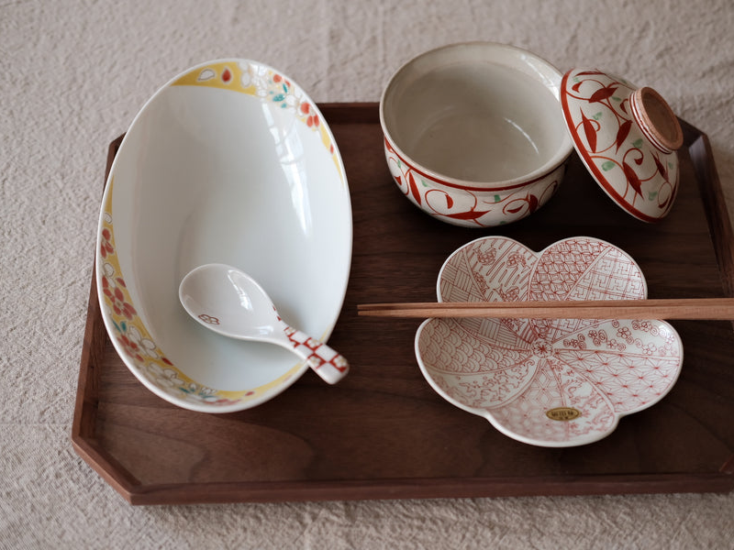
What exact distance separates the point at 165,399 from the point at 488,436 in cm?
24

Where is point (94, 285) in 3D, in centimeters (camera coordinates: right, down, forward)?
(-24, 1, 63)

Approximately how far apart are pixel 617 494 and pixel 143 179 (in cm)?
48

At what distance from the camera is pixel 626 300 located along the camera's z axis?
1.86 ft

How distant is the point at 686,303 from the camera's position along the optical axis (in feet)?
1.82

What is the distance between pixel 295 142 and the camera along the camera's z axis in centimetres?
67

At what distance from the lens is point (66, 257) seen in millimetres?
736

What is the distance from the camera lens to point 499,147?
27.6 inches

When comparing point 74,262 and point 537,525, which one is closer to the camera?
point 537,525

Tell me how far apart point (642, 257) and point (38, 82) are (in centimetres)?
73

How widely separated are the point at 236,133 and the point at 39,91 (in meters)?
0.34

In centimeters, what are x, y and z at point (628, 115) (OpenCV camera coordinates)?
(21, -13, 58)

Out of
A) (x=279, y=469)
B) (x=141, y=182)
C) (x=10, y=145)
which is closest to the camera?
(x=279, y=469)

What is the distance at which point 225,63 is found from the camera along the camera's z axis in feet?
2.20

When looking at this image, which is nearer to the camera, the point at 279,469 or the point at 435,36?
the point at 279,469

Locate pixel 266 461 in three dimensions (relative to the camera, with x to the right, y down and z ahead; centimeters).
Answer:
(-7, 14, 54)

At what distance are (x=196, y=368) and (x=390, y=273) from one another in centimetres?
18

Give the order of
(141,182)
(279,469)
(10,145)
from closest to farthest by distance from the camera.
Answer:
(279,469), (141,182), (10,145)

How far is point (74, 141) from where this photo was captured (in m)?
0.83

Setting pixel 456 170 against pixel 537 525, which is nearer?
pixel 537 525

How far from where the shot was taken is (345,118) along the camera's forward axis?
716 millimetres

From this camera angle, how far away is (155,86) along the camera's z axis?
890 millimetres

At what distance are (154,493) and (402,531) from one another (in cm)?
19
